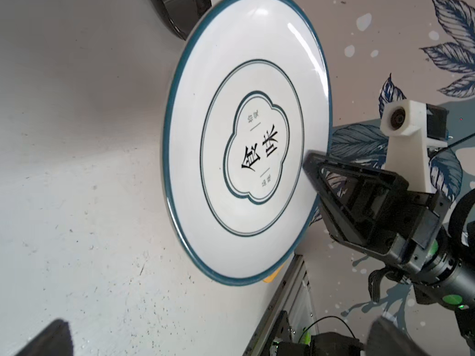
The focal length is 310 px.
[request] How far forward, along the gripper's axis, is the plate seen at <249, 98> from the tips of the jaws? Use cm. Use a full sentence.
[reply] Ignoring sideways offset, the plate seen at <249, 98> is ahead of the fingertips along the tool axis by 13.5 cm.
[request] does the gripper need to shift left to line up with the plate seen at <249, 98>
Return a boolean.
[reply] False
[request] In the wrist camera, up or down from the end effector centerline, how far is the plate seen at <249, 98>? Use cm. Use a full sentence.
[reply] In the wrist view, the vertical jog that puts the tool tip in line with the plate seen at <249, 98> is 2.8 cm up.
